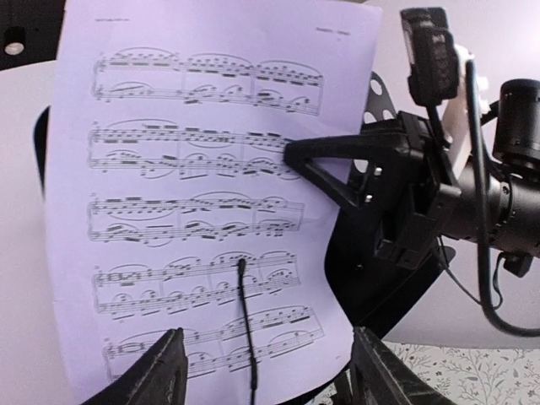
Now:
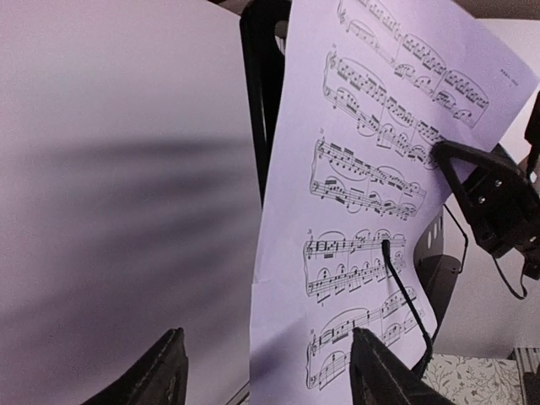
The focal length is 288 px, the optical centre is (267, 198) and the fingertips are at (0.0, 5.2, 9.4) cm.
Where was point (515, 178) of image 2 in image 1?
[396, 157]
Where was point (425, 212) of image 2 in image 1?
[316, 223]
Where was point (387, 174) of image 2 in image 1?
[213, 199]
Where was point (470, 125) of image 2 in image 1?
[313, 112]
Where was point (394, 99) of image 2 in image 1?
[193, 128]
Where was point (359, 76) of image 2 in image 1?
[132, 131]
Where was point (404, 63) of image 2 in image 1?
[196, 87]
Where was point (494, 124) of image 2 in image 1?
[344, 97]
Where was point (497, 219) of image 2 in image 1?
[396, 217]
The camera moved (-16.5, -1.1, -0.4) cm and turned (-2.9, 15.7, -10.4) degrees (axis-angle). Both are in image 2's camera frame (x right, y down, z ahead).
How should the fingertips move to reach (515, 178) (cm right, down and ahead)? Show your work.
Same point in image 1: (396, 157)
Lens distortion: too large to triangulate
Estimated depth ≈ 17.0 cm
Right of the camera ≈ 19.7 cm
Down from the camera ≈ -1.6 cm
From the fingertips = (right, down, depth) − fingertips = (19.7, -1.6, 17.0) − (0.0, 5.2, 9.4) = (19.7, -6.8, 7.6) cm
Would the fingertips close on that exact spot? no
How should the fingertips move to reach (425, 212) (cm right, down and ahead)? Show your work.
Same point in image 1: (316, 223)
Lens distortion: too large to triangulate
Estimated depth ≈ 22.4 cm
Right of the camera ≈ 13.7 cm
Down from the camera ≈ 1.2 cm
From the fingertips = (right, down, depth) − fingertips = (13.7, 1.2, 22.4) − (0.0, 5.2, 9.4) = (13.7, -4.0, 13.0) cm
Would the fingertips close on that exact spot? no
